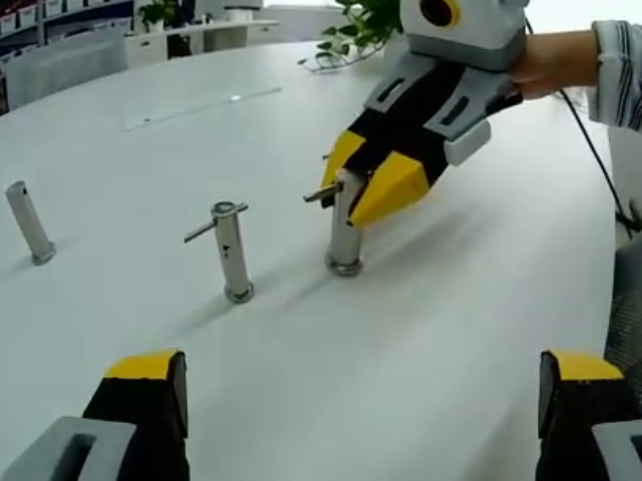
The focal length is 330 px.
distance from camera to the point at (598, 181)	366mm
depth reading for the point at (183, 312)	188mm
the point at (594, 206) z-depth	306mm
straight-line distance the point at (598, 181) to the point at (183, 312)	541mm
